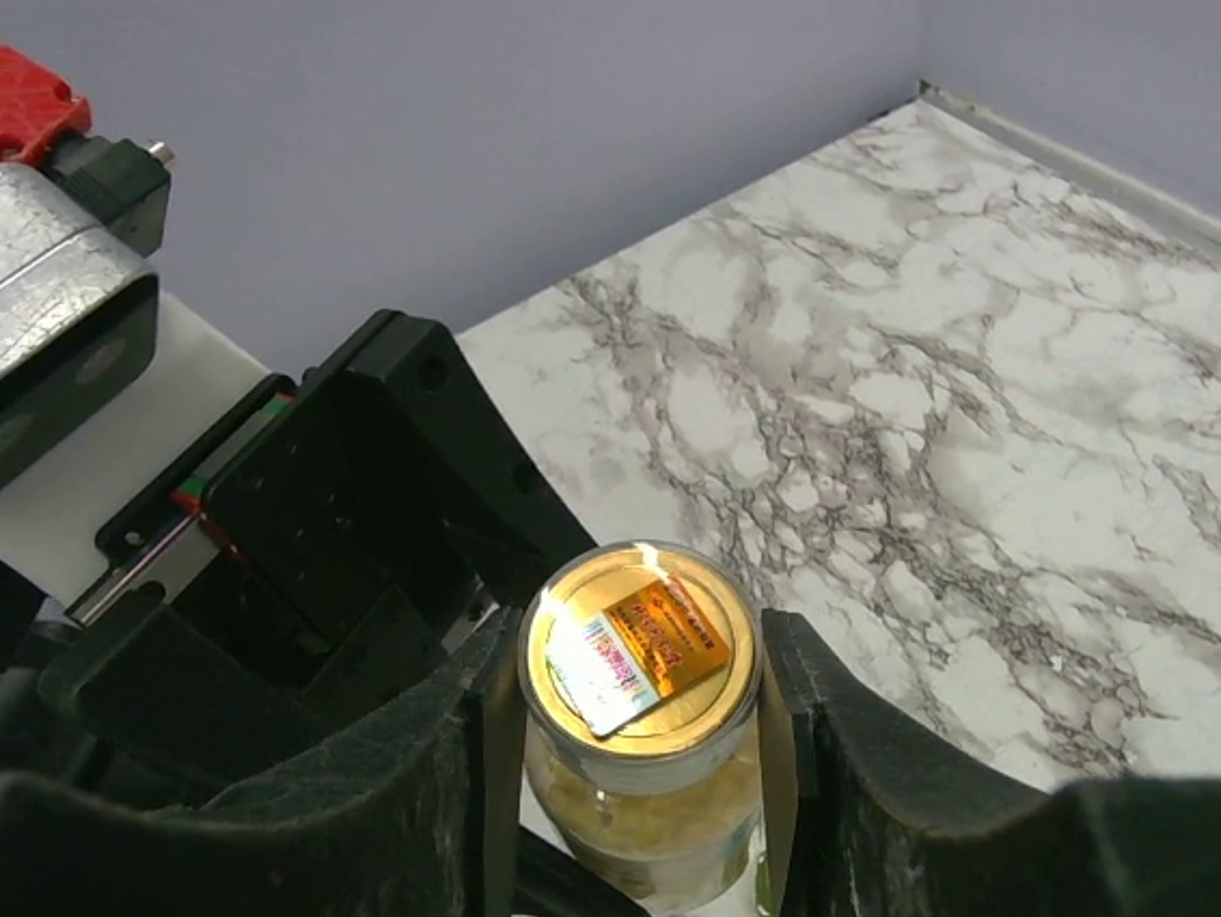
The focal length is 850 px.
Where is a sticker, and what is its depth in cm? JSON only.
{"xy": [648, 648], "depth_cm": 13.4}
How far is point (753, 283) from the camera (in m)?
0.64
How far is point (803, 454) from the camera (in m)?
0.53
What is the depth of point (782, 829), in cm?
9.3
